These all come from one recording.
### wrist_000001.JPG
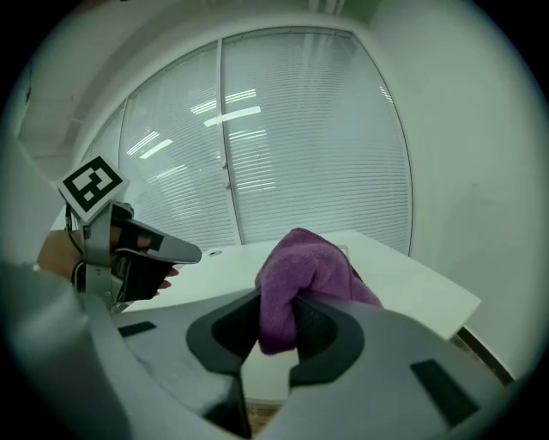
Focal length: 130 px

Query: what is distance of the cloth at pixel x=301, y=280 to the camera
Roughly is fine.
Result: 94 mm.
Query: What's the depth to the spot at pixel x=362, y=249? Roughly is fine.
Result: 433 mm.
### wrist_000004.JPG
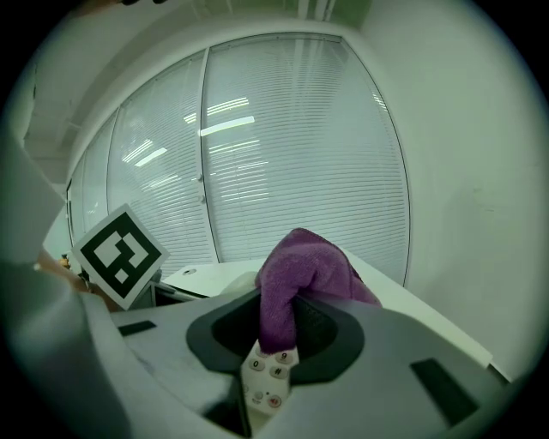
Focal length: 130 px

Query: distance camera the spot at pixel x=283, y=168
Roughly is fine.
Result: 574 mm.
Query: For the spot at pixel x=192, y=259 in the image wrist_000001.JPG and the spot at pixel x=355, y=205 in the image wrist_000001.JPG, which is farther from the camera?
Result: The spot at pixel x=355, y=205 in the image wrist_000001.JPG.
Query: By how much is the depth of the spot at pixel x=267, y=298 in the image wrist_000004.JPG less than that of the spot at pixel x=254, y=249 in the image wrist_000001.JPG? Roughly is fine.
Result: 509 mm.
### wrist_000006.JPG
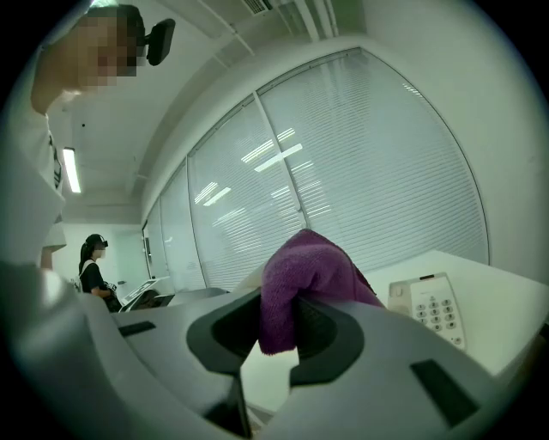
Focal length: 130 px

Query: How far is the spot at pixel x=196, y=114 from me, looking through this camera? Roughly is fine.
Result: 1313 mm.
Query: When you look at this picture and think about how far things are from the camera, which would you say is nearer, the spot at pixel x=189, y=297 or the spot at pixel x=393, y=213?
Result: The spot at pixel x=189, y=297.
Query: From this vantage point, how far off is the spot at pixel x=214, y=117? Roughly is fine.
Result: 1115 mm.
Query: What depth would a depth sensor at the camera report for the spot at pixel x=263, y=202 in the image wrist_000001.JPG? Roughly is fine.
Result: 673 mm.
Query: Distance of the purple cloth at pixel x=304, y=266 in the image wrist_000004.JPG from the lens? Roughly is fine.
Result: 95 mm.
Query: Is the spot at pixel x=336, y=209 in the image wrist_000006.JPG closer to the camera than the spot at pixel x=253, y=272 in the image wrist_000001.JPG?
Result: Nope.
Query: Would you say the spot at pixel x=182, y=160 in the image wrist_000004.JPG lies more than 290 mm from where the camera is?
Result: Yep.
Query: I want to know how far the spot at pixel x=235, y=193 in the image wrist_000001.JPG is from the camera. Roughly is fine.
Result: 671 mm.
